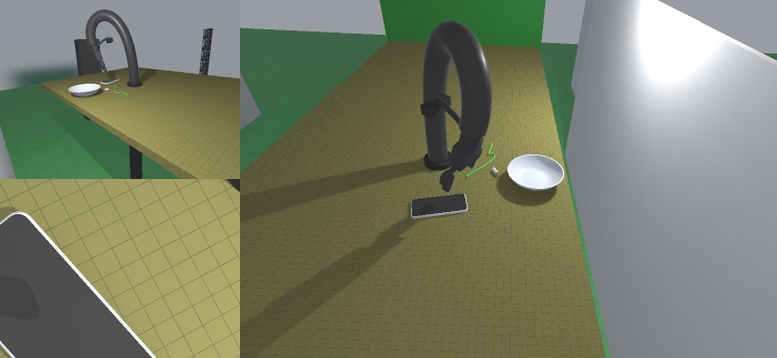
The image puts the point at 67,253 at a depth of 259 mm.
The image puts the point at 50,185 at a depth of 264 mm.
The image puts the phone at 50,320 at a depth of 246 mm.
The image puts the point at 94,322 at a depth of 246 mm.
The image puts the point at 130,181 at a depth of 265 mm.
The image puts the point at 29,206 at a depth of 262 mm.
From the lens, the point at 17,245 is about 251 mm away.
